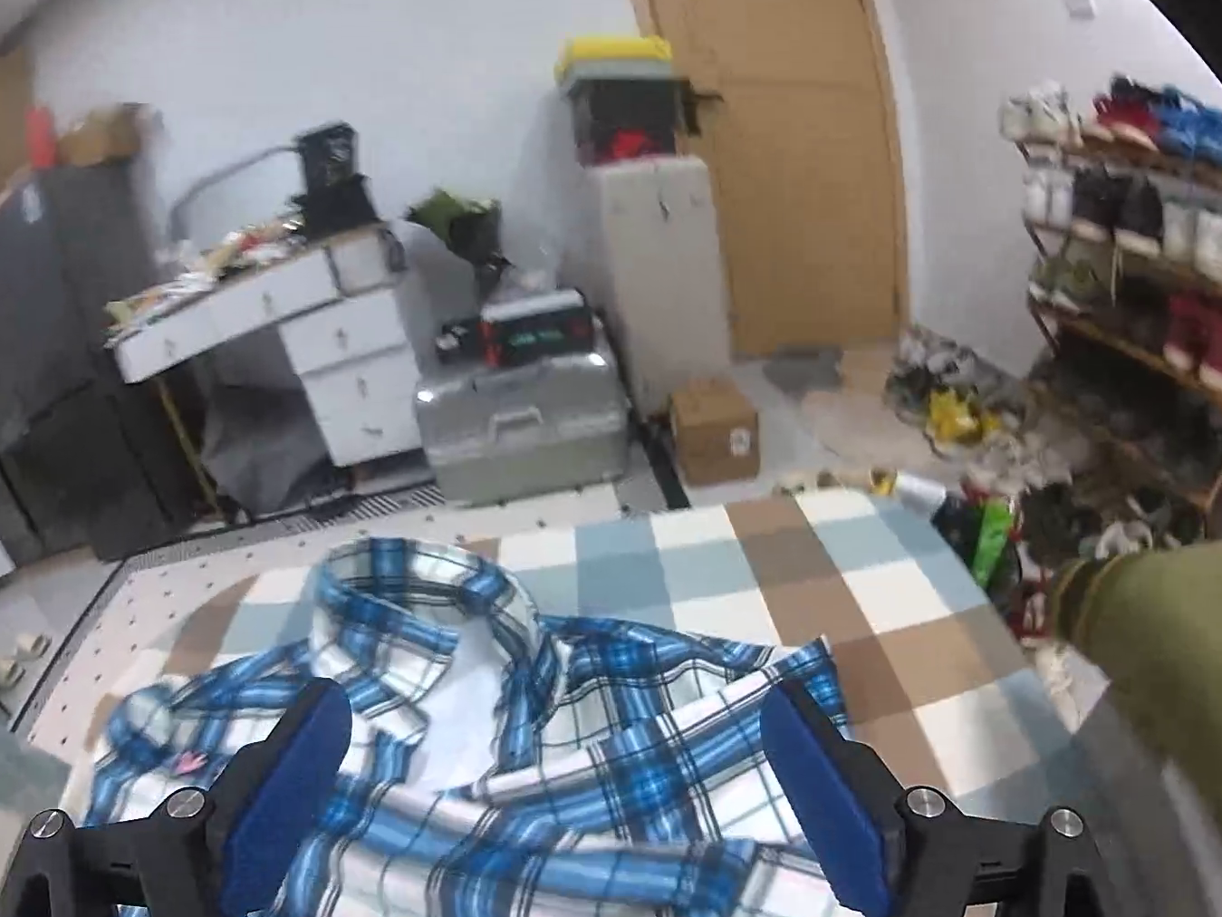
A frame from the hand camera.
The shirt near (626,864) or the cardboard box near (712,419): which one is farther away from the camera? The cardboard box
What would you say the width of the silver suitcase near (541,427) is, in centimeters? Roughly 28.9cm
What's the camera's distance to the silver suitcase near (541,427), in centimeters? Roughly 121.6cm
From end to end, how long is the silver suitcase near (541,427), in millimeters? Roughly 469mm
